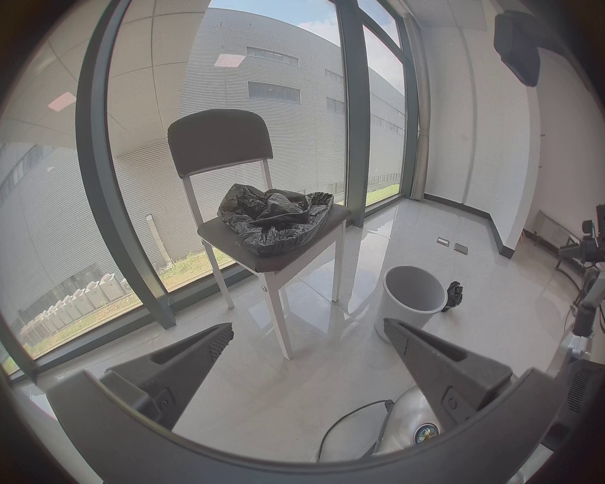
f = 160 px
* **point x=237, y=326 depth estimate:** 62.2 cm
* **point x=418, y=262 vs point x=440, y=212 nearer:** point x=418, y=262
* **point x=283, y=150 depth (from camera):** 84.9 cm
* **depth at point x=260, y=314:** 67.7 cm
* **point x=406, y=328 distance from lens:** 7.6 cm
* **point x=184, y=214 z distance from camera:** 64.2 cm
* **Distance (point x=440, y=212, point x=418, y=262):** 131.3 cm
